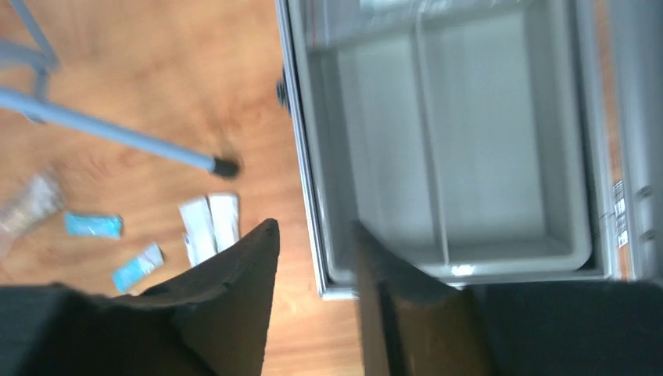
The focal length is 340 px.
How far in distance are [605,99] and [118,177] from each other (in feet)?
1.402

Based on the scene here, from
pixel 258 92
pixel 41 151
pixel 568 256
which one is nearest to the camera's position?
pixel 568 256

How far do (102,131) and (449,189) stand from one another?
258mm

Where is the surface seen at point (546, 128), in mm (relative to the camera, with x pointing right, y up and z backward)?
(124, 33, -190)

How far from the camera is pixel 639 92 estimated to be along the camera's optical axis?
156 mm

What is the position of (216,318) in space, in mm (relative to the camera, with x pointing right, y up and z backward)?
(-21, -25, -62)

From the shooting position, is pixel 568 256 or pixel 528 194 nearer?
pixel 568 256

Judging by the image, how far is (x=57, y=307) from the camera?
3.3cm

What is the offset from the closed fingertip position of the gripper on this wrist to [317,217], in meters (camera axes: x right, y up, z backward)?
(0.000, -0.001, -0.057)

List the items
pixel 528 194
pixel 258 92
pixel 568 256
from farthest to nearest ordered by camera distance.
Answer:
pixel 258 92
pixel 528 194
pixel 568 256

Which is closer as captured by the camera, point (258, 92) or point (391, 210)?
point (391, 210)

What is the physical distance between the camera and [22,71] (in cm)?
39.1

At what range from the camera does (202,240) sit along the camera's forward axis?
341mm

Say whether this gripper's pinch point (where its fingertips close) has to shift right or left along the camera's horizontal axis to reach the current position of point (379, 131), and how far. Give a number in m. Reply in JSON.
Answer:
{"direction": "right", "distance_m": 0.041}

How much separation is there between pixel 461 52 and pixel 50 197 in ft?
1.483

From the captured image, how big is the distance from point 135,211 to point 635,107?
424mm

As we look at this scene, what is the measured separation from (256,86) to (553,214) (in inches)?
10.56

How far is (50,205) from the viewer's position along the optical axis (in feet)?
1.263

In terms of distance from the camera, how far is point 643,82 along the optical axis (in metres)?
0.155

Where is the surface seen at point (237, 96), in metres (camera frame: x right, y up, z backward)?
(-0.090, 0.089, -0.333)

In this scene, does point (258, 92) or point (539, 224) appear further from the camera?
point (258, 92)

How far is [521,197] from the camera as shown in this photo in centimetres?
20.9

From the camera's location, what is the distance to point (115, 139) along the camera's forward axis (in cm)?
26.2

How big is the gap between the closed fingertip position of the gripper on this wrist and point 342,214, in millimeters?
72

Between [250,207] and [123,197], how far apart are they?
15.5 centimetres

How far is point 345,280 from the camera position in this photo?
20.5 centimetres

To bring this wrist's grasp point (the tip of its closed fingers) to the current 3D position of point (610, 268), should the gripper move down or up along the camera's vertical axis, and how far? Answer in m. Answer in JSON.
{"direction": "down", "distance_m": 0.023}
